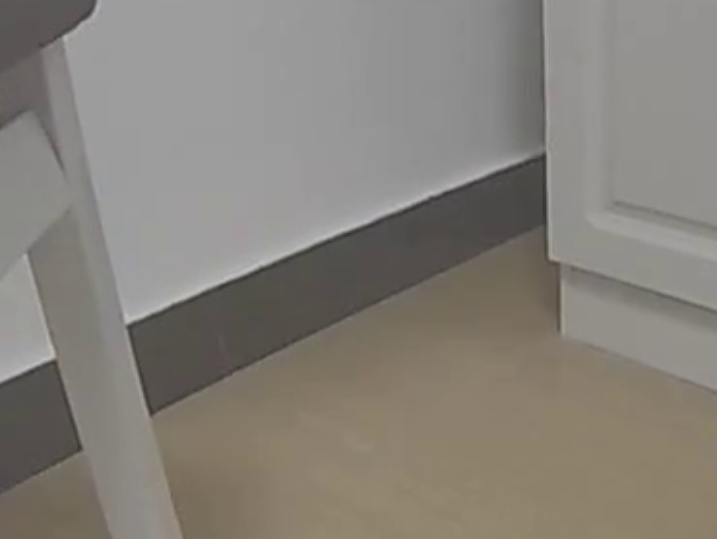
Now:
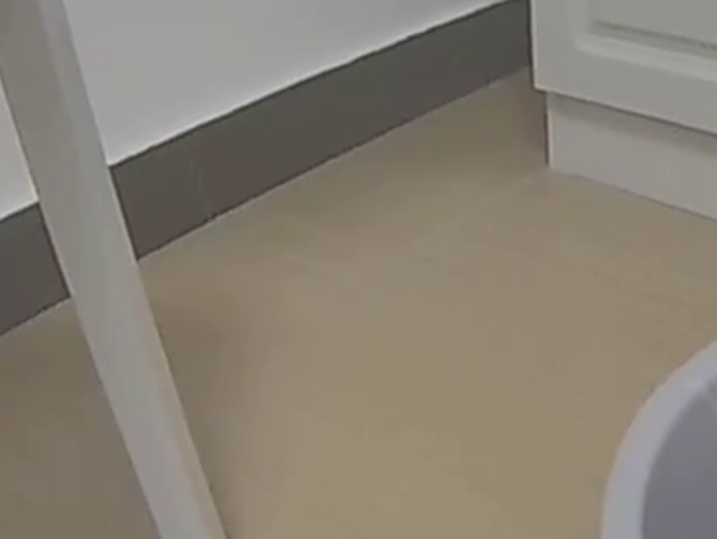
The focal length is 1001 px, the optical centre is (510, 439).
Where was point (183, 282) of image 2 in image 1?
[196, 441]
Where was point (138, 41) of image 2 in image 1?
[159, 200]
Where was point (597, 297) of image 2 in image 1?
[603, 473]
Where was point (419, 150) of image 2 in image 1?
[433, 310]
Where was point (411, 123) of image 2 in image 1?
[426, 281]
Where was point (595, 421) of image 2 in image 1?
out of view
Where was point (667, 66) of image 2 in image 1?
[676, 246]
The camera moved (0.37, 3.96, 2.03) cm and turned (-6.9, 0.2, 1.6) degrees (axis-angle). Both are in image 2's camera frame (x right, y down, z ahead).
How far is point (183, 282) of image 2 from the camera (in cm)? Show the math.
Same point in image 1: (196, 441)
Lens distortion: too large to triangulate
Estimated depth ≈ 84.0 cm
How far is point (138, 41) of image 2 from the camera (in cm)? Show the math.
Same point in image 1: (159, 200)
Lens distortion: too large to triangulate
Estimated depth ≈ 78.5 cm
